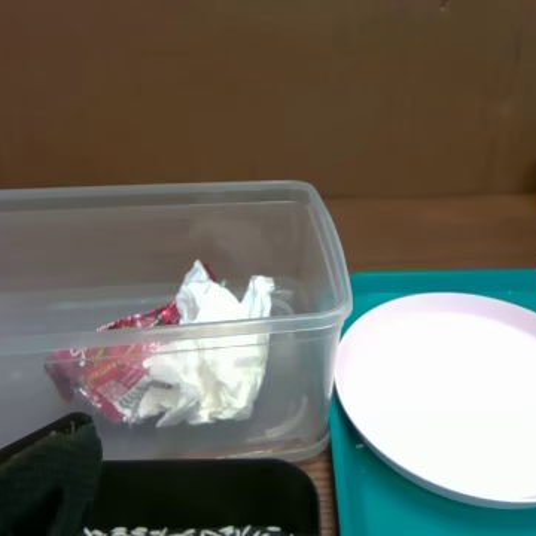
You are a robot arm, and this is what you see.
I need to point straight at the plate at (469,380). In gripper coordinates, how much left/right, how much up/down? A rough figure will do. Shift 9 centimeters to the right and 14 centimeters down.
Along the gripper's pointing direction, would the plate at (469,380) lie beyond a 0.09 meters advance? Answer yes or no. yes
